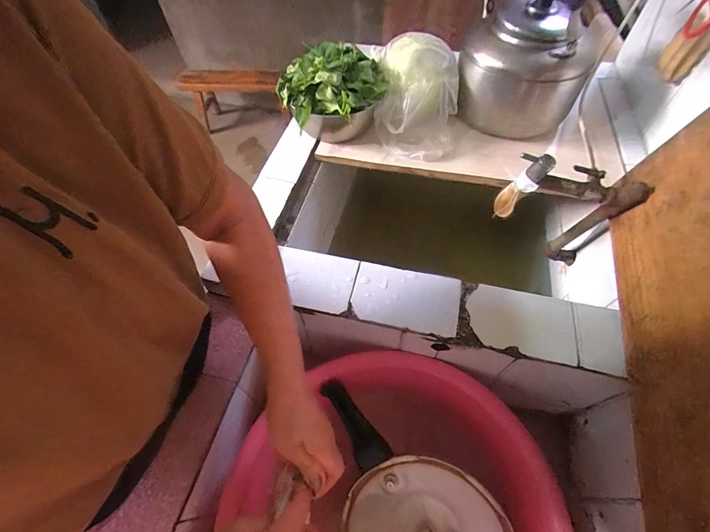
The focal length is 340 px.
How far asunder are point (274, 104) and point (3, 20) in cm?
208.9

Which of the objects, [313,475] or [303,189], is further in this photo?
[303,189]

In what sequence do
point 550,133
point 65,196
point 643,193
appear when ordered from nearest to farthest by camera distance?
1. point 65,196
2. point 643,193
3. point 550,133

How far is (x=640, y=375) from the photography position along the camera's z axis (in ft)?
1.315

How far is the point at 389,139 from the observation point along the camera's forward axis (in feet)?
2.054

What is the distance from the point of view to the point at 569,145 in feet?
2.042

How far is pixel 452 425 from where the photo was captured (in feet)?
1.621

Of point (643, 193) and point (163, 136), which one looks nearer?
point (163, 136)

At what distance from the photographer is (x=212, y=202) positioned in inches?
12.29

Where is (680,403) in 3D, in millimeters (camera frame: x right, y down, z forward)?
(344, 145, 355)

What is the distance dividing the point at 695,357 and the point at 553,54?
0.467 metres

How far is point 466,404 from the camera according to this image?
0.490m

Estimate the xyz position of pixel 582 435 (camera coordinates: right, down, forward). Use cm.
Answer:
(35.5, 26.4, 52.3)

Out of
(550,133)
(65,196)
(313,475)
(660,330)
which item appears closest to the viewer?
(65,196)

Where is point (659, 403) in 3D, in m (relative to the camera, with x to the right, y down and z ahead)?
(0.338, 0.153, 0.373)

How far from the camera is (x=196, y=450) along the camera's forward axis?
41.1 cm

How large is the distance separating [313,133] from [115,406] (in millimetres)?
547

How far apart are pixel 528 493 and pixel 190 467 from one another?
1.410ft

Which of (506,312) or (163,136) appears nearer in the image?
(163,136)

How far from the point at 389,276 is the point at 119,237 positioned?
348mm

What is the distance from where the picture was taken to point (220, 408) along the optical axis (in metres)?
0.441

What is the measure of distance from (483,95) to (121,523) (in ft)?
2.701

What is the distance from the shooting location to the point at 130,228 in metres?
0.238
